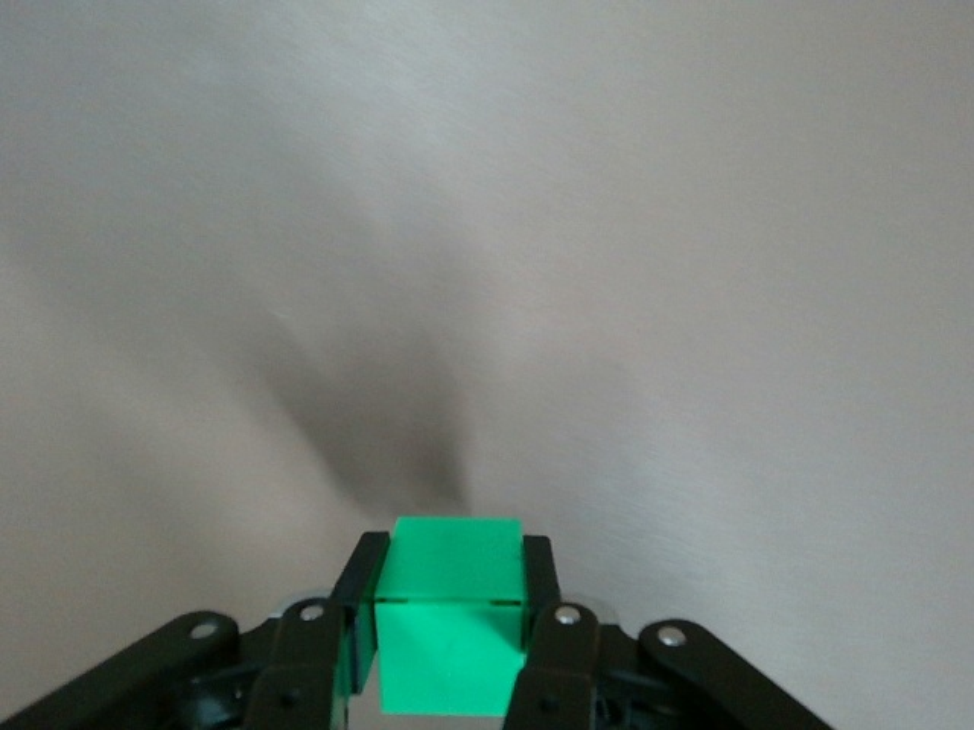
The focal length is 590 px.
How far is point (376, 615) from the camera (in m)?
0.123
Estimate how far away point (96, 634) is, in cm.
19.3
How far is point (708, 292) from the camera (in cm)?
17.7
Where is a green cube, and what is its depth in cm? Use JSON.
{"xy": [451, 592], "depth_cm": 12.5}
